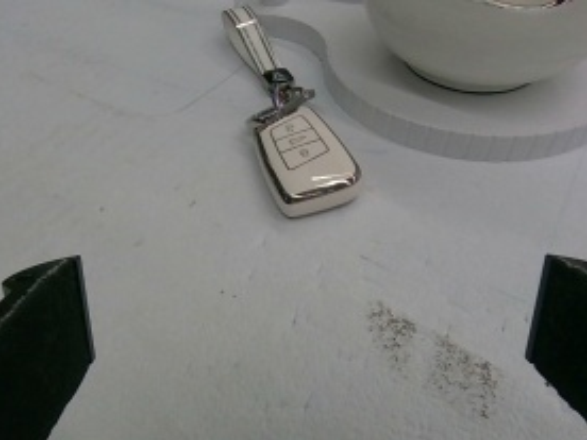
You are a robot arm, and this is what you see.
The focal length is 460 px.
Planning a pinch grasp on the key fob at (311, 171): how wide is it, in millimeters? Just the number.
40
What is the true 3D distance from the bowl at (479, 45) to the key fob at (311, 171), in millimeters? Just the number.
94
